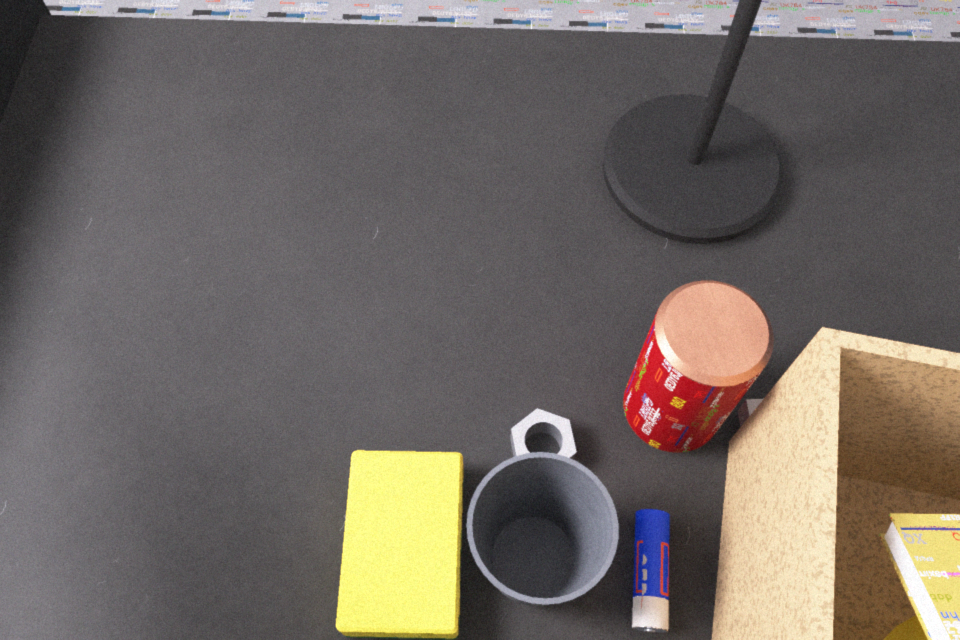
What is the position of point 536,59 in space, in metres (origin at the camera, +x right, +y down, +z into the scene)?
(0.049, -0.224, 0.717)

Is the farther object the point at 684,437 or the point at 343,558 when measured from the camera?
the point at 684,437

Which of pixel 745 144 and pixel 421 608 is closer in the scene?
pixel 421 608

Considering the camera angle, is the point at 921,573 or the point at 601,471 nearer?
the point at 921,573

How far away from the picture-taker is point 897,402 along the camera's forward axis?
0.442 meters

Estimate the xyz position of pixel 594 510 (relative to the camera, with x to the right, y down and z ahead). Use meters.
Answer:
(0.065, 0.108, 0.473)

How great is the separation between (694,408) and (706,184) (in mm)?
222

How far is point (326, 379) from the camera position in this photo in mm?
581

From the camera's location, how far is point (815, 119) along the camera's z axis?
0.688 meters

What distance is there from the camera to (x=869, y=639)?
50.1cm

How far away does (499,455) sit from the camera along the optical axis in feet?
1.823

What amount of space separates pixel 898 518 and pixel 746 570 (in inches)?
3.56

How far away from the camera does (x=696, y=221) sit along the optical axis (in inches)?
24.41

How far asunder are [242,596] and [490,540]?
0.514 ft

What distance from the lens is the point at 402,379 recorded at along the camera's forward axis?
0.581 metres

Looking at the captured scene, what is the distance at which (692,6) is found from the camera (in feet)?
6.453

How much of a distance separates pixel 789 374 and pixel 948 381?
75 millimetres
